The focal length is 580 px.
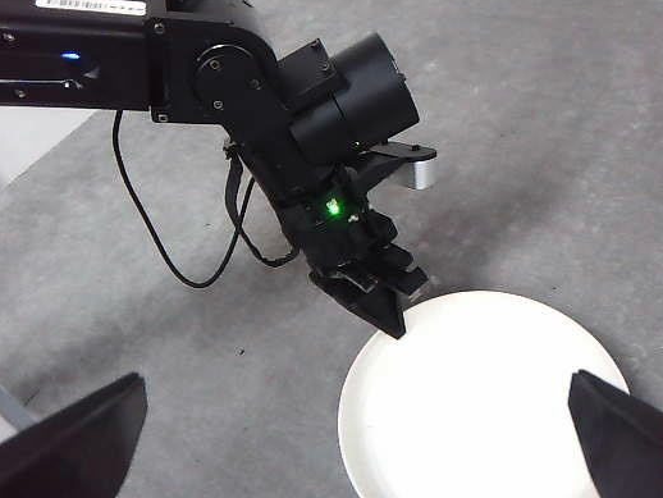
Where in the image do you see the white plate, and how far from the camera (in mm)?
(488, 433), 421 mm

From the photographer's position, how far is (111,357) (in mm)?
565

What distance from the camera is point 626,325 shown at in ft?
1.458

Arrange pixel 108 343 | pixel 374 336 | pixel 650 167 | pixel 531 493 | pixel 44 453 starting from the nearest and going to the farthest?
pixel 44 453
pixel 531 493
pixel 374 336
pixel 650 167
pixel 108 343

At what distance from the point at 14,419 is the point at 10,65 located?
1.289 feet

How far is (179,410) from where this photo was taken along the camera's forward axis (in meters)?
0.508

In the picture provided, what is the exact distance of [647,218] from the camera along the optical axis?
1.636 ft

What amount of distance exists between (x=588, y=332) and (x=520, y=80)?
0.332 metres

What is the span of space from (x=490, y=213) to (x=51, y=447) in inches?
19.76

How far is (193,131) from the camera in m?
0.763

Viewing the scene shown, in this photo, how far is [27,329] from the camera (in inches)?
24.41

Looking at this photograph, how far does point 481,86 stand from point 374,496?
469 millimetres

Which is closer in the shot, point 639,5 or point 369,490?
point 369,490

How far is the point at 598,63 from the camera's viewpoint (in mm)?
637

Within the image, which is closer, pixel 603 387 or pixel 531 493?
pixel 603 387

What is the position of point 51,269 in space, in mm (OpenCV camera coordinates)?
(-314, 23, 668)

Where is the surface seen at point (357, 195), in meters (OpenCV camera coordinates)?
(0.017, -0.035, 0.375)

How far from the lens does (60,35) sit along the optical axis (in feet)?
0.903
